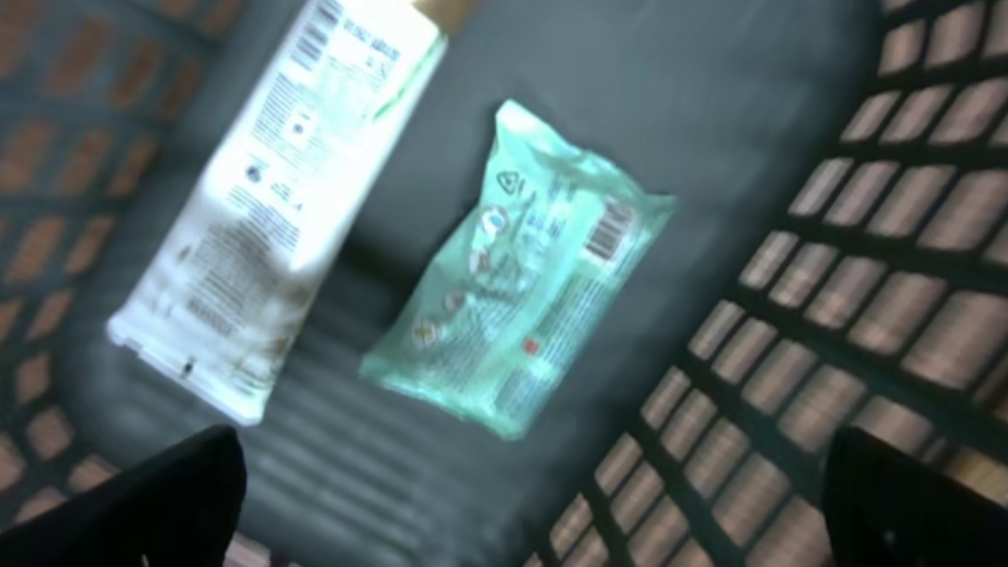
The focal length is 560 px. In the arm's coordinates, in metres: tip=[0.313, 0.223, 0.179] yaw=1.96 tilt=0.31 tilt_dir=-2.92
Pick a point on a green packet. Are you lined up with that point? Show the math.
Green packet: pixel (531, 268)
Spot straight below the gripper: (504, 289)
Offset right in the image ≈ 0.011 m
Offset up in the image ≈ 0.009 m
Image right, in the arm's axes = (cos(yaw), sin(yaw)) = (cos(1.96), sin(1.96)) = (-0.379, 0.925)
Image up, in the arm's axes = (-sin(yaw), cos(yaw)) = (-0.925, -0.379)
Move = offset right × image right + offset up × image up = 0.011 × (-0.379, 0.925) + 0.009 × (-0.925, -0.379) = (-0.012, 0.007) m
Target = tip + move = (0.313, 0.223) + (-0.012, 0.007) = (0.301, 0.230) m
Length of the move = √((-0.012)² + 0.007²) = 0.014 m
Lined up (within 0.02 m)? 0.014 < 0.02, so yes
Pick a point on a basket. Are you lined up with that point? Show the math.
Basket: pixel (877, 298)
Spot straight below the gripper: (504, 289)
Offset right in the image ≈ 0.116 m
Offset up in the image ≈ 0.011 m
Image right, in the arm's axes = (cos(yaw), sin(yaw)) = (cos(1.96), sin(1.96)) = (-0.379, 0.925)
Image up, in the arm's axes = (-sin(yaw), cos(yaw)) = (-0.925, -0.379)
Move = offset right × image right + offset up × image up = 0.116 × (-0.379, 0.925) + 0.011 × (-0.925, -0.379) = (-0.054, 0.103) m
Target = tip + move = (0.313, 0.223) + (-0.054, 0.103) = (0.259, 0.326) m
Length of the move = √((-0.054)² + 0.103²) = 0.116 m
Lined up (within 0.02 m)? 0.116 ≥ 0.02, so no
